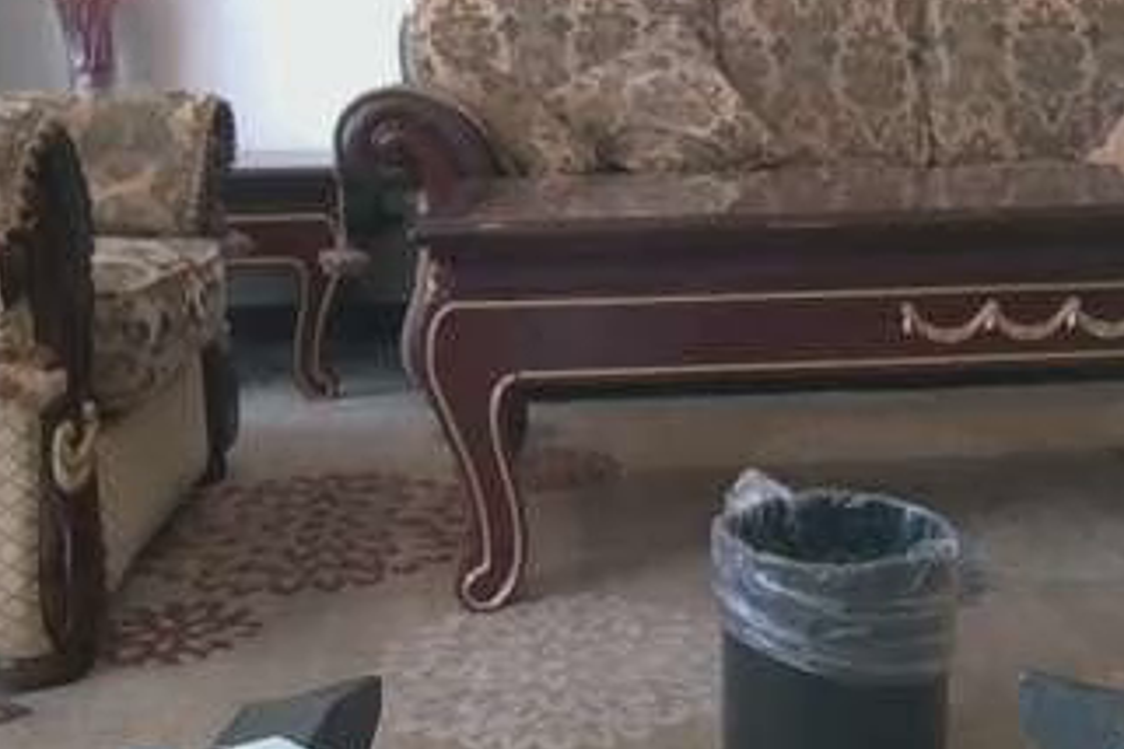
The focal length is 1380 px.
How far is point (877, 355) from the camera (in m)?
1.700
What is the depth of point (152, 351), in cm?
177.9
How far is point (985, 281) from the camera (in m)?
1.772
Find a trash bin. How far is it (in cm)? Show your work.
Position in the image: (831, 579)
Endpoints: (723, 645), (950, 645)
Size in pixels = 950 - 723 = 227 px
Real size ≈ 20.6 cm
Distance from the camera = focal length × real size / size in pixels = 1380 × 20.6 / 227 = 125.2 cm
